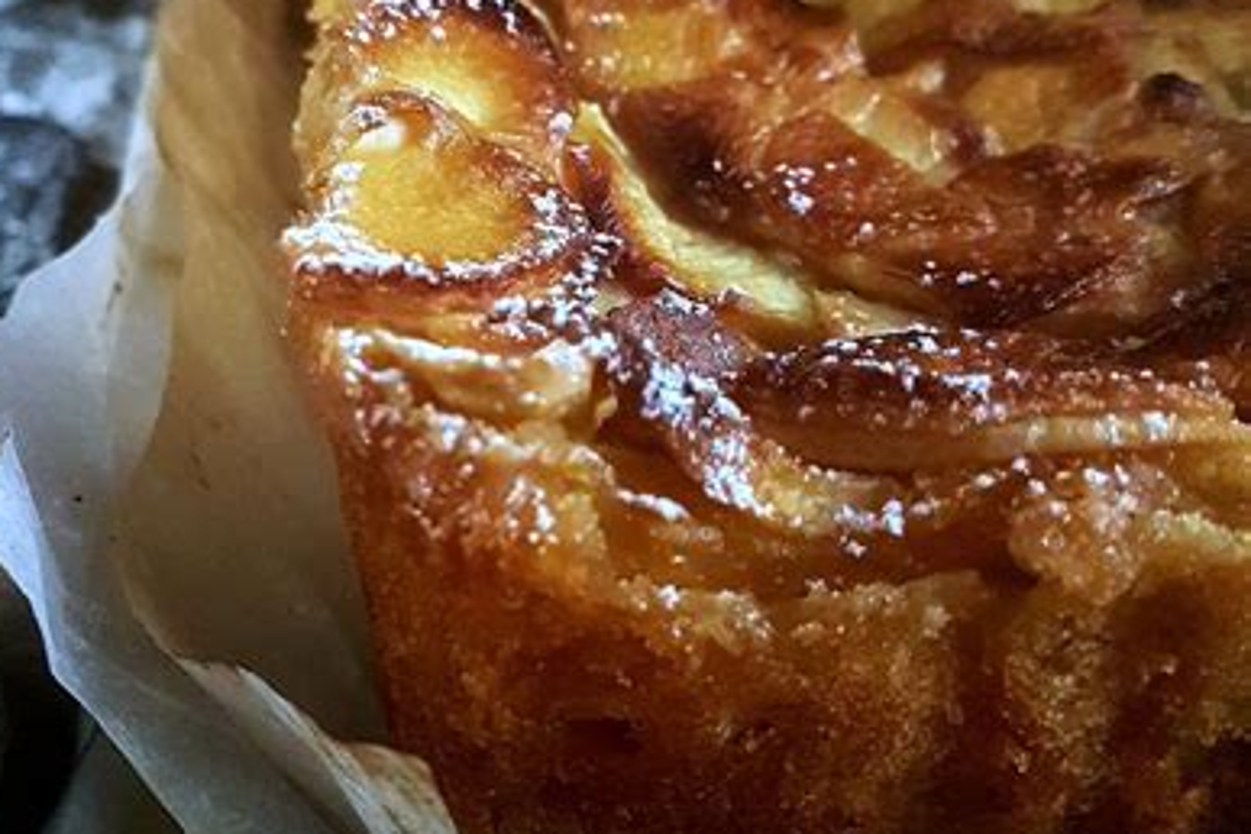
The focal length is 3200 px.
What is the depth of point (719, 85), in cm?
26.6
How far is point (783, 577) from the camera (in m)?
0.23
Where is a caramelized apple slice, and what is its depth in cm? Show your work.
Position in the image: (431, 208)
Endpoints: (311, 192), (586, 231)
Size in the image = √((586 − 311)² + (231 − 192)²) = 278 px
Real size ≈ 2.1 cm
Depth = focal length × real size ÷ size in the image = 3200 × 2.1 ÷ 278 = 24.2 cm
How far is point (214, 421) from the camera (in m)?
0.28
